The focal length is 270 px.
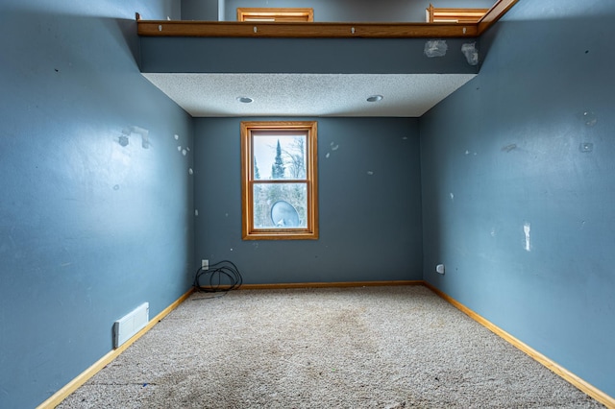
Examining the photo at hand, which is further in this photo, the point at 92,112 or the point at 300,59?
the point at 300,59

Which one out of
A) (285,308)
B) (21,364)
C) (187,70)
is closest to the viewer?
(21,364)

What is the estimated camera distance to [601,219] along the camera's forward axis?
1.29 m

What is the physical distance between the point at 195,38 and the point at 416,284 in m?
3.34

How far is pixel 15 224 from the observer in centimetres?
114

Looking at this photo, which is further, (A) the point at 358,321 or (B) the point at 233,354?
(A) the point at 358,321

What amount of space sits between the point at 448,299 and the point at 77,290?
117 inches

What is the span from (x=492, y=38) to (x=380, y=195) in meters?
1.77

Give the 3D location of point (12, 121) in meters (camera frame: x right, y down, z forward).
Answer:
(-1.25, -0.35, 1.15)

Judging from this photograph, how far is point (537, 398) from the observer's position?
52.9 inches

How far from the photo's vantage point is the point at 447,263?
9.00 ft

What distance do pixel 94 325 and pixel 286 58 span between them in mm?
2237

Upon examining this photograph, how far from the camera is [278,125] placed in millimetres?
3260

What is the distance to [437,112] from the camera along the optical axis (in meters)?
2.85

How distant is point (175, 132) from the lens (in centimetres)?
274

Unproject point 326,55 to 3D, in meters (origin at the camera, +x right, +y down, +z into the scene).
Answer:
(0.15, -1.19, 2.16)

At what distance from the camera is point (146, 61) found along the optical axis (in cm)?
210

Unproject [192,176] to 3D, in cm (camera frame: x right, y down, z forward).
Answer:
(-134, -33, 317)

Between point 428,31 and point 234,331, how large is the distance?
9.29 ft

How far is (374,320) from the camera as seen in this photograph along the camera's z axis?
7.55 feet

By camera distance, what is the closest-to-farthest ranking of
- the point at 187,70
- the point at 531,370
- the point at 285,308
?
the point at 531,370, the point at 187,70, the point at 285,308

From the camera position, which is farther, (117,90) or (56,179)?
(117,90)

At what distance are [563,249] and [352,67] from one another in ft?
6.02
